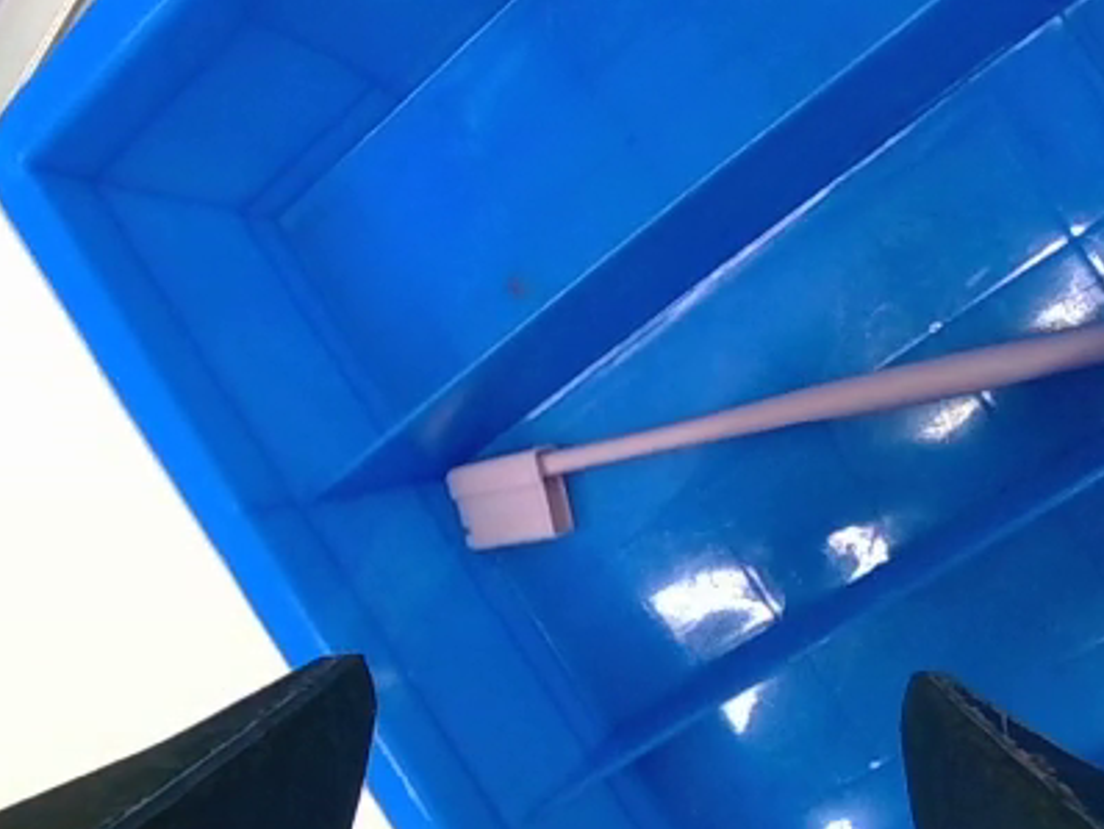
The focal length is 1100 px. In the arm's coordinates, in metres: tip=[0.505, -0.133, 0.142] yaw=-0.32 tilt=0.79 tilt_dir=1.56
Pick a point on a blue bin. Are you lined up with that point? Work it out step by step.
Blue bin: at (392, 187)
Where the gripper would land if lowered vertically: (798, 572)
Gap right in the picture ≈ -0.105 m
Gap up in the picture ≈ 0.094 m
Picture right, in the arm's axes = (cos(yaw), sin(yaw)) = (cos(-0.32), sin(-0.32)) = (0.949, -0.315)
Picture up, in the arm's axes = (-sin(yaw), cos(yaw)) = (0.315, 0.949)
Move = gap right × picture right + gap up × picture up = -0.105 × (0.949, -0.315) + 0.094 × (0.315, 0.949) = (-0.070, 0.122) m
Goal = tip + move = (0.505, -0.133) + (-0.070, 0.122) = (0.435, -0.011) m
Length of the move = √((-0.070)² + 0.122²) = 0.141 m
Lined up (within 0.02 m)? 0.141 ≥ 0.02, so no
